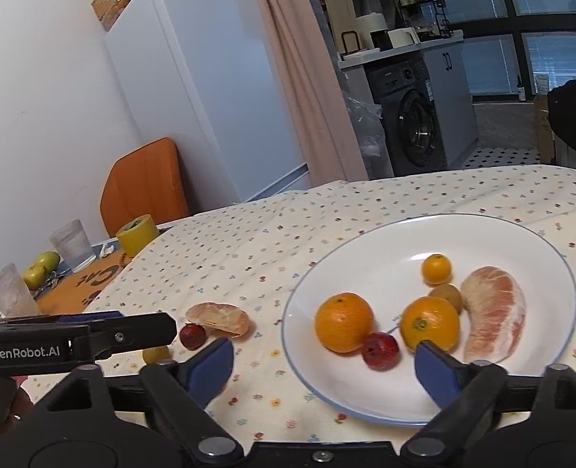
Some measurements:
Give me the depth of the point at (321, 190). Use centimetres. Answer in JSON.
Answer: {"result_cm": 55.8}
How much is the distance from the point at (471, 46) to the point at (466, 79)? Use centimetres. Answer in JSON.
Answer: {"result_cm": 30.7}
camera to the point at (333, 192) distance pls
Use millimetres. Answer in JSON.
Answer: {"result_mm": 545}
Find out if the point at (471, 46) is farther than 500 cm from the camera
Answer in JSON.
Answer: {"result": false}
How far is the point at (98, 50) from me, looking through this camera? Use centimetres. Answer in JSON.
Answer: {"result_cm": 121.4}
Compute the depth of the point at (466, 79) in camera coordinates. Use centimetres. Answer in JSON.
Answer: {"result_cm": 220.6}
